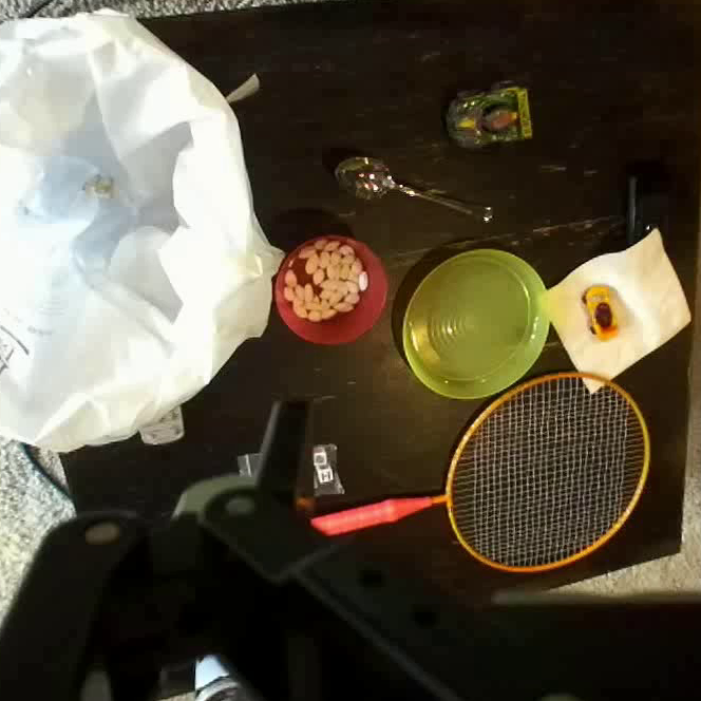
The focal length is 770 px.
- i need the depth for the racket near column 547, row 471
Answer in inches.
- 40.1 inches
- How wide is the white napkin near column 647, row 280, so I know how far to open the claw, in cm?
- 16.7 centimetres
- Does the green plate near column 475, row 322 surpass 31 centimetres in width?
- No
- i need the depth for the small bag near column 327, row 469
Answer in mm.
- 940 millimetres
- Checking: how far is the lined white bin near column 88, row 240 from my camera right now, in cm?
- 58.2 centimetres
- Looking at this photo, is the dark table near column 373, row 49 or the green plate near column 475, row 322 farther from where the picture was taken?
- The green plate
